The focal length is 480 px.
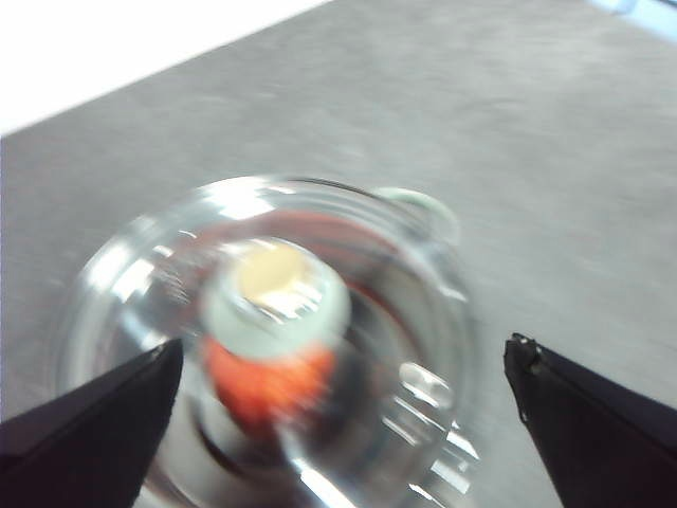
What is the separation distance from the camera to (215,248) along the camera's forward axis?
0.33 metres

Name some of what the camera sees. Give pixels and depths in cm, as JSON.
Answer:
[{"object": "pumpkin", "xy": [270, 384], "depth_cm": 29.2}, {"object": "lid", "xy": [128, 275], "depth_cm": 30.3}]

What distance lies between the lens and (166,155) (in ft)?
1.81

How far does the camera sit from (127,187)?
522 mm

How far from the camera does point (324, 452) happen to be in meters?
0.33

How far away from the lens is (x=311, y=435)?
0.33 meters

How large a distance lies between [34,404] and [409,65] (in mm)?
591

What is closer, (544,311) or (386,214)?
(386,214)

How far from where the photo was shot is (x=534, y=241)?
0.50m

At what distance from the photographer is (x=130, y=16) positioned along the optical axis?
23.16 inches

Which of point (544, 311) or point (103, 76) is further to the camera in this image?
point (103, 76)

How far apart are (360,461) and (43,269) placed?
0.35m

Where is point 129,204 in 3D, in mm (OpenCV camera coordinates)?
(-228, -53, 508)

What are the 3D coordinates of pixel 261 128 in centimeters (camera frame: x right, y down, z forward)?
(-10.3, -15.4, 58.6)

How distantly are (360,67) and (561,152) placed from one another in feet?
0.95

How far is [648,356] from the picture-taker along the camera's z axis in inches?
16.89

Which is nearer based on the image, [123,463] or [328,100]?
[123,463]

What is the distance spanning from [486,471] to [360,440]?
4.39 inches
